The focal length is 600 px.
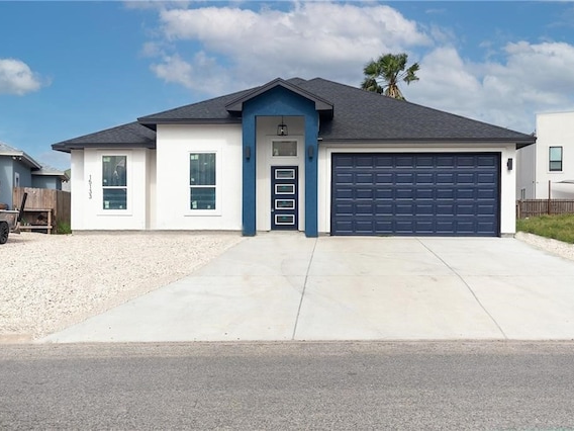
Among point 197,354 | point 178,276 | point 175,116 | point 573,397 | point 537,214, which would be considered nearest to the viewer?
point 573,397

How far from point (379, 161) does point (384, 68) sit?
1667cm

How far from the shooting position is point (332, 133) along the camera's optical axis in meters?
18.1

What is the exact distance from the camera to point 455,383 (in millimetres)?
6038

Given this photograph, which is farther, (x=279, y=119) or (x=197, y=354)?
(x=279, y=119)

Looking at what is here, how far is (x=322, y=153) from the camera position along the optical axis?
1804cm

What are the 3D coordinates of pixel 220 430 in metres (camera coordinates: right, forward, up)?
(-0.53, 4.83, -1.72)

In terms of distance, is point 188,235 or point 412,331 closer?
point 412,331

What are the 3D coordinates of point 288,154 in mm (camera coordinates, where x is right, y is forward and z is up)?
(47, 18970, 1923)

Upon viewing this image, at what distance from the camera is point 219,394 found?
573 centimetres

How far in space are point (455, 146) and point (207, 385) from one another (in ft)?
44.9

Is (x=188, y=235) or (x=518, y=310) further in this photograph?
(x=188, y=235)

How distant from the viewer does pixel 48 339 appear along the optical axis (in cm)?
800

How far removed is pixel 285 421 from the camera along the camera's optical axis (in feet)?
16.5

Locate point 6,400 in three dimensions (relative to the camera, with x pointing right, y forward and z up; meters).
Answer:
(-2.60, 5.56, -1.71)

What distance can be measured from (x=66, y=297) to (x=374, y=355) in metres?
5.53

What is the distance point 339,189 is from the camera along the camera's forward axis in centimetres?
1808

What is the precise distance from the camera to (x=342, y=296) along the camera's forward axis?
33.8 feet

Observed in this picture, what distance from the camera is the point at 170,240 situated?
17098mm

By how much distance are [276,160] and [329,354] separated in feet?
39.8

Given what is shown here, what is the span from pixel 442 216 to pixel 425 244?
7.25 feet

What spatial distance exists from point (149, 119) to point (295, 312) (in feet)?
34.9

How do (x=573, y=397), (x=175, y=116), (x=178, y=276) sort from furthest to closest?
(x=175, y=116) > (x=178, y=276) > (x=573, y=397)
